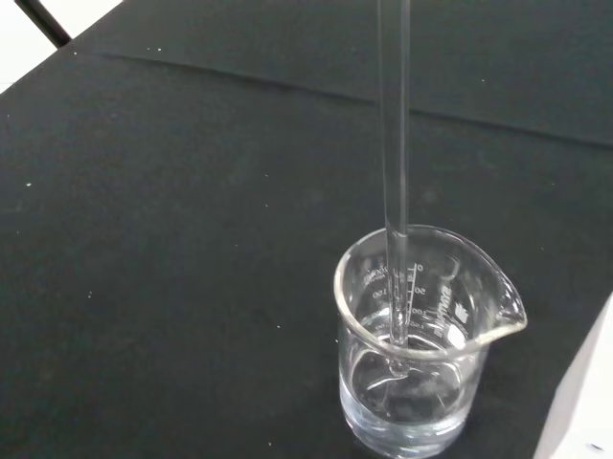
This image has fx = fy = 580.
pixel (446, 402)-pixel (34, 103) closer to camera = pixel (446, 402)
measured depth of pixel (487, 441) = 12 inches
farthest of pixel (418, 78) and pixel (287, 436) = pixel (418, 78)
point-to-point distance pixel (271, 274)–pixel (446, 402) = 6 inches
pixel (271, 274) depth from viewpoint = 15 inches
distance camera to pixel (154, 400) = 12 inches
